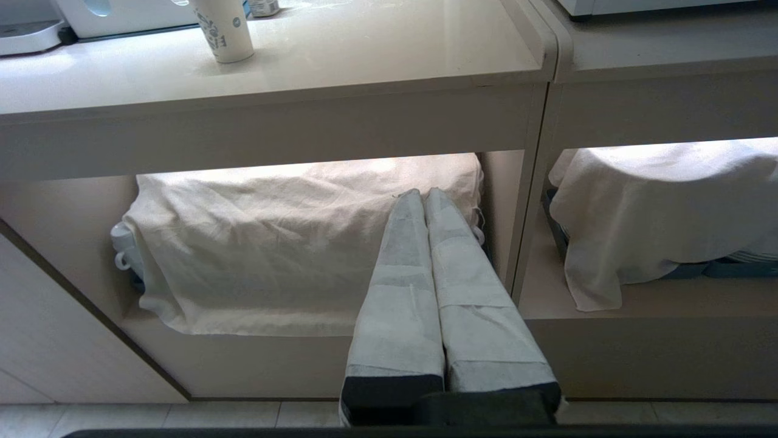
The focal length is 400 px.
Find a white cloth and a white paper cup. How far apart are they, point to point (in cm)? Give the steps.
White cloth: pixel (660, 205), depth ≈ 67.3 cm
White paper cup: pixel (228, 22), depth ≈ 49.2 cm
Offset across the image ≈ 70.2 cm
Depth offset = 67.3 − 49.2 = 18.1 cm
Total distance = √(offset across the image² + depth offset²) = √(70.2² + 18.1²) = 72.5 cm
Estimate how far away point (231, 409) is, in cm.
109.7
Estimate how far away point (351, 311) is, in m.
0.802
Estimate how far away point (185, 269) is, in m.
0.825
